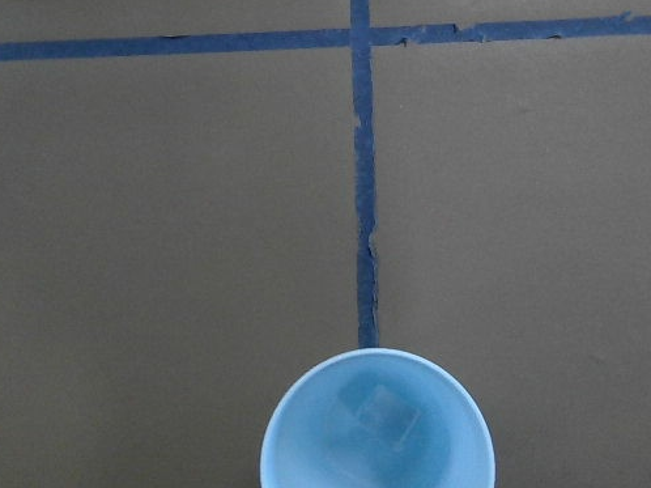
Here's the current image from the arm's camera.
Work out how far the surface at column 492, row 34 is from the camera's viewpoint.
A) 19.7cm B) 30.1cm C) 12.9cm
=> B
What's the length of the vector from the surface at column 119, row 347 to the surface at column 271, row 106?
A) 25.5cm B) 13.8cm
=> B
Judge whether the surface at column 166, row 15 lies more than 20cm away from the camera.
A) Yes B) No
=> A
